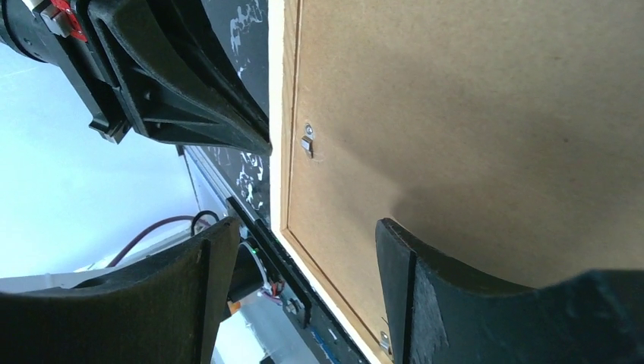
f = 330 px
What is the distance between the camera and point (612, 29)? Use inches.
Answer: From where the picture was taken, point (612, 29) is about 2.8 in away.
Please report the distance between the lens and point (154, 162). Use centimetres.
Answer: The z-distance from the camera to point (154, 162) is 61.0 cm.
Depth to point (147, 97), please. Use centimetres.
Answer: Point (147, 97) is at a depth of 18.7 cm.
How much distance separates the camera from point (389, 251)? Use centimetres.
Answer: The z-distance from the camera to point (389, 251) is 11.9 cm.
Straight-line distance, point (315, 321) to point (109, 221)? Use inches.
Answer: In the real scene, point (315, 321) and point (109, 221) are separated by 19.0 in, point to point.
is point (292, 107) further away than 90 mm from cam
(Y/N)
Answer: Y.
